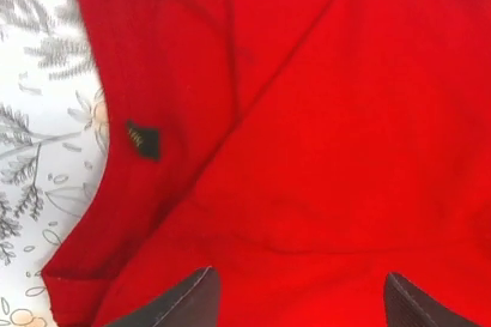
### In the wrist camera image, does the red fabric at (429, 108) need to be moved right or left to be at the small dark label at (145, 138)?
left

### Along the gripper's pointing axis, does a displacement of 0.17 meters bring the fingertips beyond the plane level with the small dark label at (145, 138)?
yes

